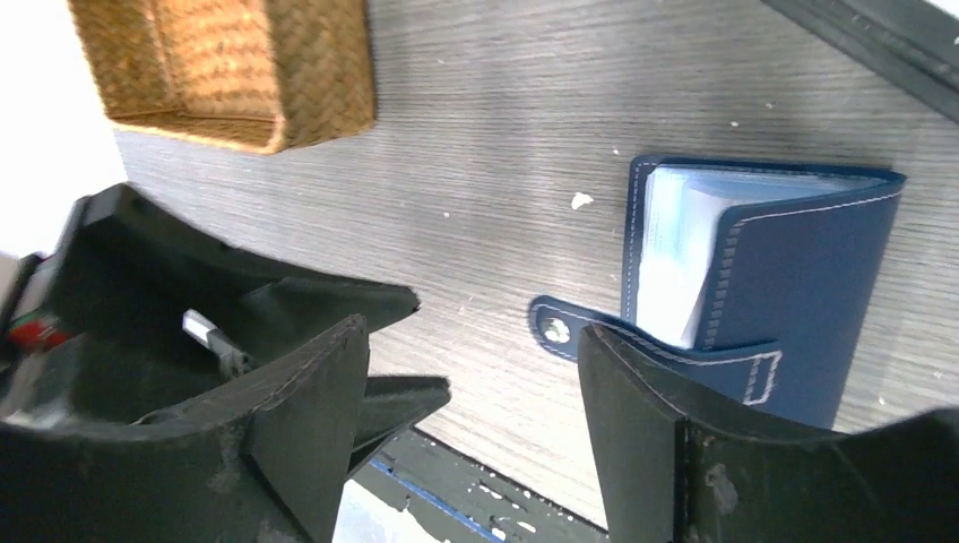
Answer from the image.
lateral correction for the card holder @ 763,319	right
